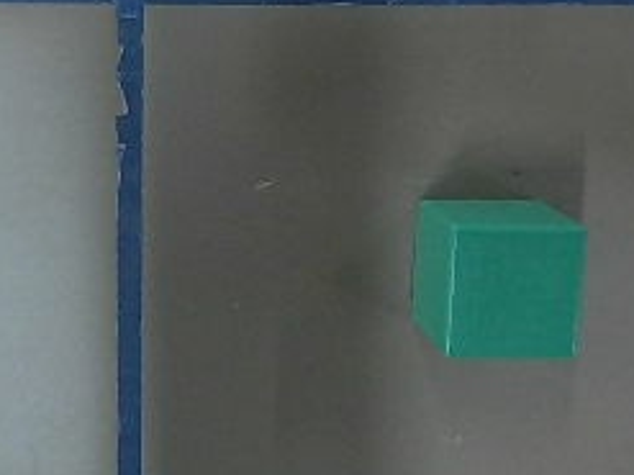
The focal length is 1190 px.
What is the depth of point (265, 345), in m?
0.469
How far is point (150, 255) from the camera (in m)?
0.460
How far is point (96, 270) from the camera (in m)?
0.459
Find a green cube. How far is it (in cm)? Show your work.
Pixel: (499, 263)
Edge pixels: (414, 279), (581, 279)
Span in pixels = 581 - 414 = 167 px
Physical span ≈ 6.1 cm
Depth = focal length * physical span / span in pixels = 1190 * 6.1 / 167 = 43.5 cm
